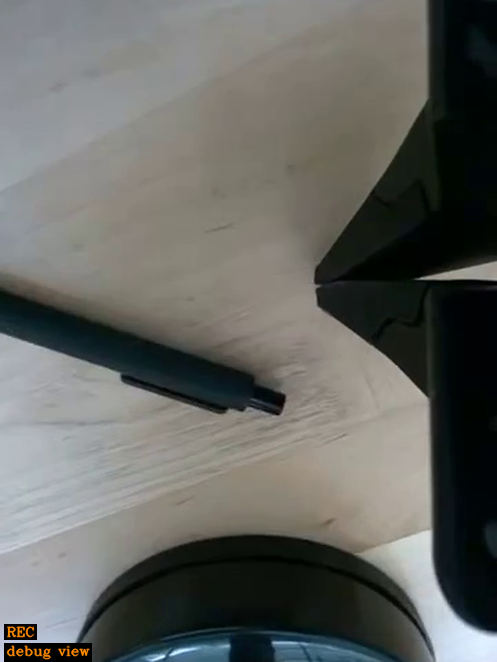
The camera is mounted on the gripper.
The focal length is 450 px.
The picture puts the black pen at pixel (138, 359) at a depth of 0.096 m.
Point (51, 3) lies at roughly 0.076 m from the camera.
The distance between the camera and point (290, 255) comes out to 0.092 m.
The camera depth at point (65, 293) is 0.094 m.
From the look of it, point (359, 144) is 0.084 m from the camera.
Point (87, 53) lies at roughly 0.079 m from the camera.
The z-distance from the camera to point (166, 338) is 0.098 m.
